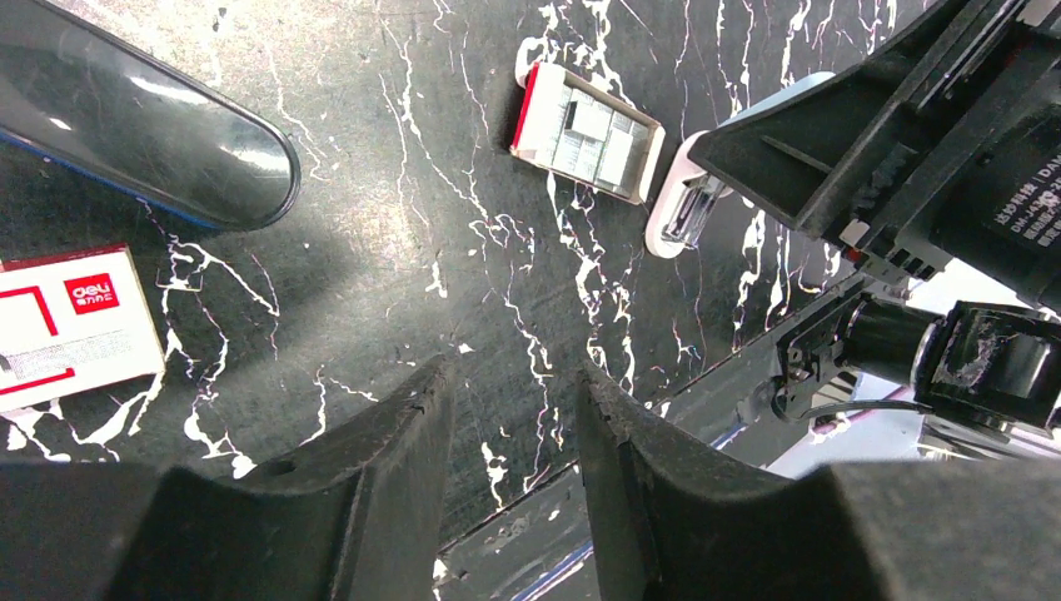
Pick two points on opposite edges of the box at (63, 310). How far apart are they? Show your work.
Physical span ~ 3.7 cm
Opposite edges: (50, 258), (83, 390)
Apparent span = sqrt((83 - 50)**2 + (390 - 258)**2) = 136 px
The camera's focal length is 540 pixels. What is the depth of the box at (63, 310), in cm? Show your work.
Depth = focal length * physical span / apparent span = 540 * 3.7 / 136 = 14.7 cm
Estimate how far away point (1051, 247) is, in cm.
16.7
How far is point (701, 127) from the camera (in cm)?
29.2
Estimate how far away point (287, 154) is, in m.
0.123
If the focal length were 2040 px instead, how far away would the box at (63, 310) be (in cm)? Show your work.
Depth = focal length * physical span / apparent span = 2040 * 3.7 / 136 = 55.5 cm
